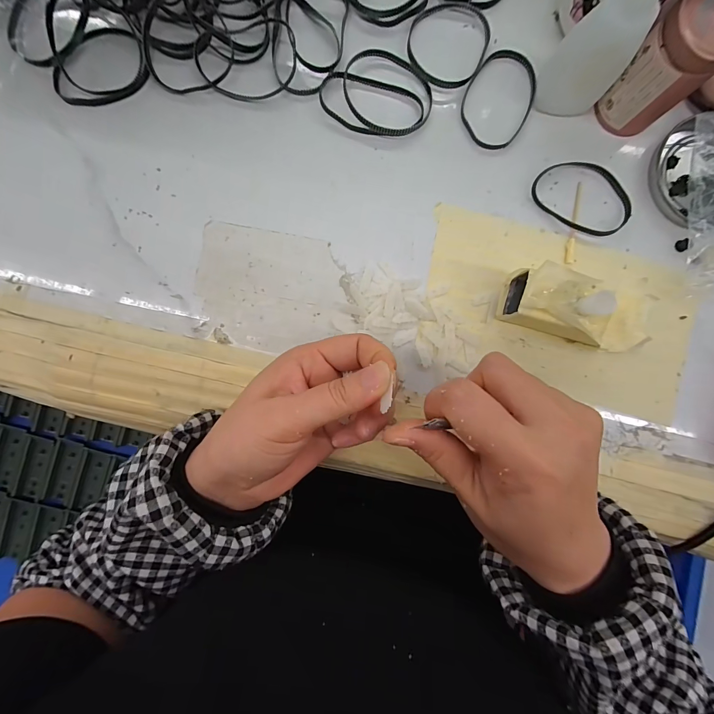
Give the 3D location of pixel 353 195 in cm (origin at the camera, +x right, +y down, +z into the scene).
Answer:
(-0.2, -11.7, 24.3)

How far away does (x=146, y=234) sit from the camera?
0.24m

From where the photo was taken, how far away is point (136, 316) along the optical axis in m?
0.24

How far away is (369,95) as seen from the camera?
23.7cm

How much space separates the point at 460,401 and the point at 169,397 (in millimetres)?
198

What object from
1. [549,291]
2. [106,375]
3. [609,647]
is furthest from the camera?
[106,375]

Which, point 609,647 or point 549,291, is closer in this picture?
point 609,647

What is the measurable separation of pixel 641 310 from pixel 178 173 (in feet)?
1.06

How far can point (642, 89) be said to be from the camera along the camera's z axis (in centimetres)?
21.0

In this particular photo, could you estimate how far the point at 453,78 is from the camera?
0.24 meters

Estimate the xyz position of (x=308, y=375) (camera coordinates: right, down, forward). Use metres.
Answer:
(-0.028, 0.011, 0.191)

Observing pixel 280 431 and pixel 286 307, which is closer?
pixel 280 431

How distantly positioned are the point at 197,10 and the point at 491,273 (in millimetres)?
273

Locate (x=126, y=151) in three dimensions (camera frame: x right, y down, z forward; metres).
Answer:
(-0.164, -0.147, 0.240)

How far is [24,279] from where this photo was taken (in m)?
0.24

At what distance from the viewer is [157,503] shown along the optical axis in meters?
0.17

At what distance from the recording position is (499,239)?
24.4 cm

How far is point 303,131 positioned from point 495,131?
0.14 meters

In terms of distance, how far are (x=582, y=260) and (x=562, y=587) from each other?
20.8 centimetres

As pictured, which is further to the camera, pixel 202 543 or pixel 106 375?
pixel 106 375

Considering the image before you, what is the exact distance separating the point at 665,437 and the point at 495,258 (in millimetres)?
179

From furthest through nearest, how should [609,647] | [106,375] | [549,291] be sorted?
[106,375], [549,291], [609,647]

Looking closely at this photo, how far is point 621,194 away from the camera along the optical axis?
242mm
